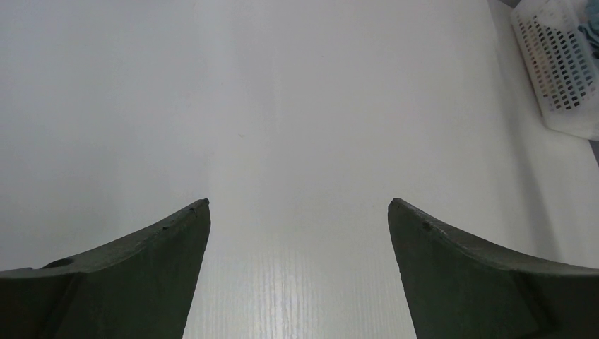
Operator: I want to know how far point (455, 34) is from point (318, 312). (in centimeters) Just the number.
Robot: 51.4
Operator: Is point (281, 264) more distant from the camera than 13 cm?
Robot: Yes.
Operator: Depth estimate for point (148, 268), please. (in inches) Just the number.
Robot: 3.5
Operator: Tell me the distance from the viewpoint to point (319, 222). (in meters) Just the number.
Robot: 0.290
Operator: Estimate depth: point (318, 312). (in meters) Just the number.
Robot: 0.262
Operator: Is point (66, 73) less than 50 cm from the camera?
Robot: Yes.
